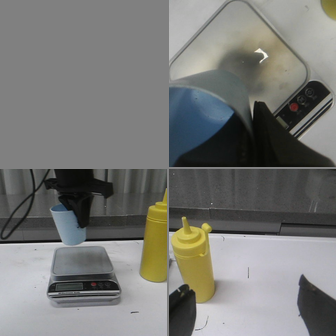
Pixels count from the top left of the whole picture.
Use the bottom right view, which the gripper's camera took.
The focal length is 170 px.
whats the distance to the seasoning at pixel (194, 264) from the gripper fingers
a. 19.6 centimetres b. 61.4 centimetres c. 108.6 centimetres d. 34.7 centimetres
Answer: a. 19.6 centimetres
